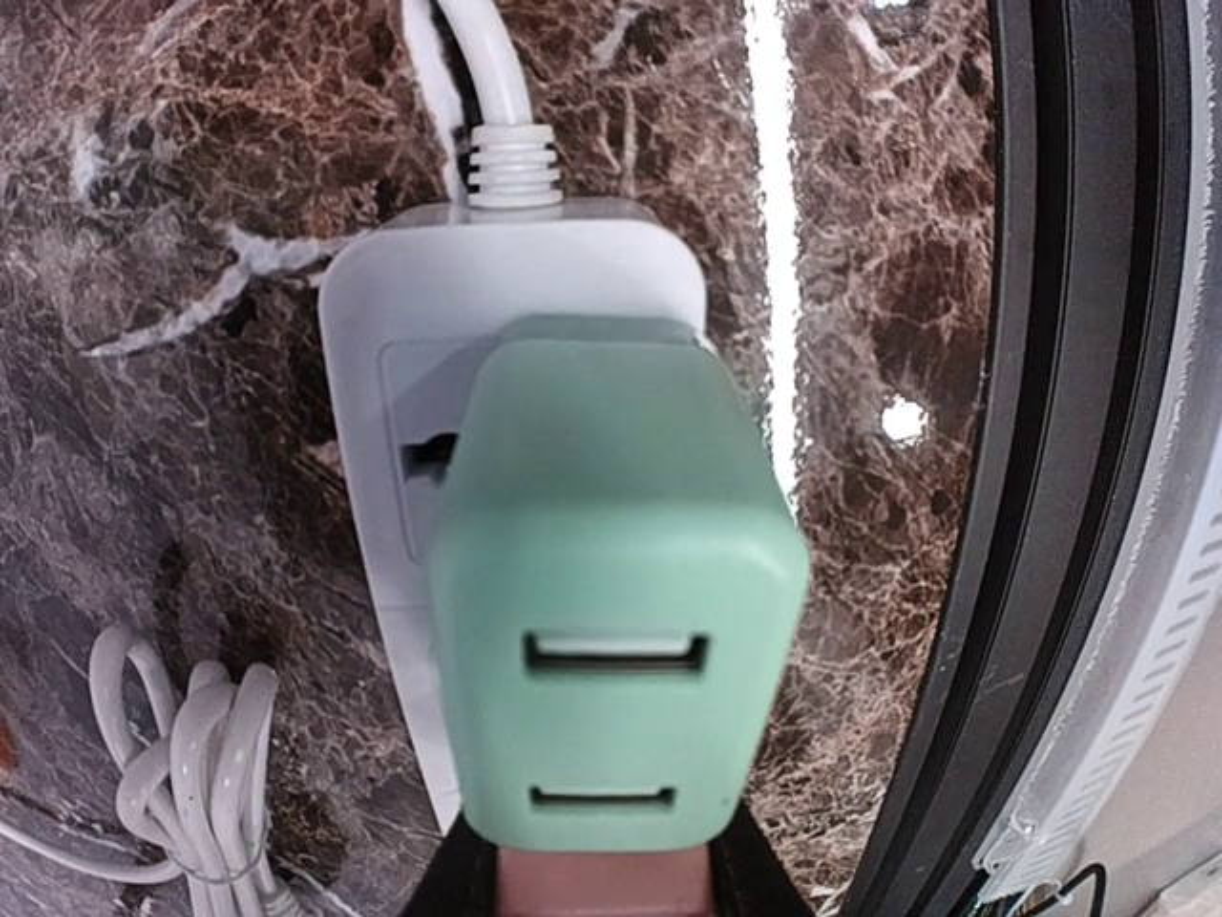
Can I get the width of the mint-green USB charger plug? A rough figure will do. approximately 3 centimetres
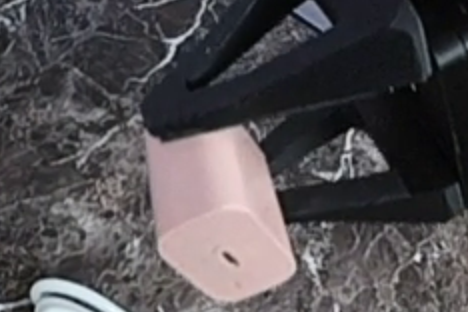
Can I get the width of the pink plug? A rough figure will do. approximately 3 centimetres
